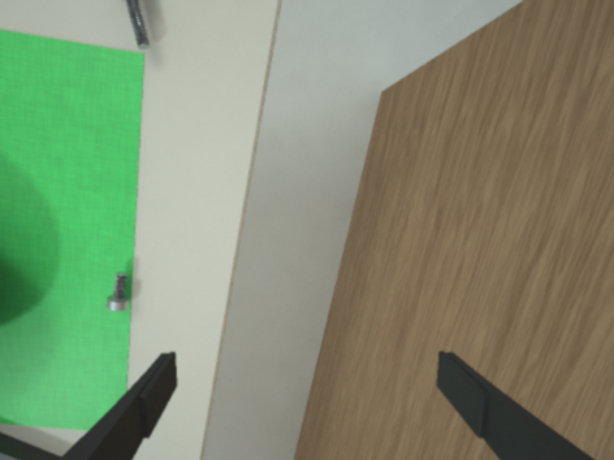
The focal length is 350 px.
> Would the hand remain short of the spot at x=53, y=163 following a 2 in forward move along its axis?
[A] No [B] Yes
B
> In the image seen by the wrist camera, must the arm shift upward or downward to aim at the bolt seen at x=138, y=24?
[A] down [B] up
B
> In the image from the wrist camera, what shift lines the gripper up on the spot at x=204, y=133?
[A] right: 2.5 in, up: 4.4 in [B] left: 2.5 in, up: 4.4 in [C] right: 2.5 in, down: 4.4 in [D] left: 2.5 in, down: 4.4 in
B
